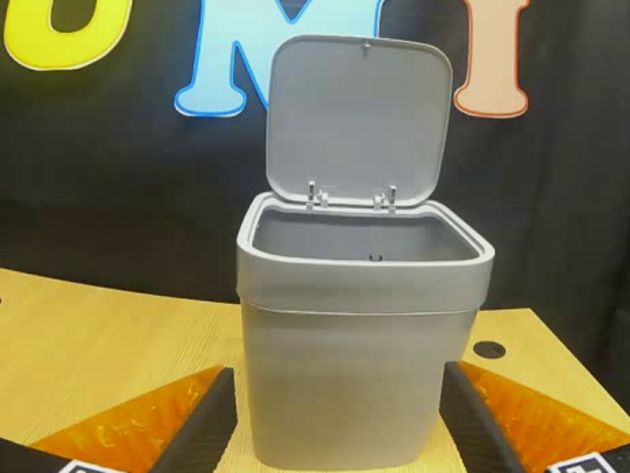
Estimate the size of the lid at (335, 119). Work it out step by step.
Physical size ~ 19.1 cm
Edges: (267, 114), (447, 129)
Size in the image = sqrt((447 - 267)**2 + (129 - 114)**2) = 181 px
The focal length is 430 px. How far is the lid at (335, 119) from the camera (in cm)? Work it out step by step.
Depth = focal length * physical size / size in the image = 430 * 19.1 / 181 = 45.4 cm
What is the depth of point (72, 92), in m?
0.601
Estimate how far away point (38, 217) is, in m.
0.625
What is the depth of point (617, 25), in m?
0.704
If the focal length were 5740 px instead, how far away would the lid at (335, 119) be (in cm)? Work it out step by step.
Depth = focal length * physical size / size in the image = 5740 * 19.1 / 181 = 605.7 cm
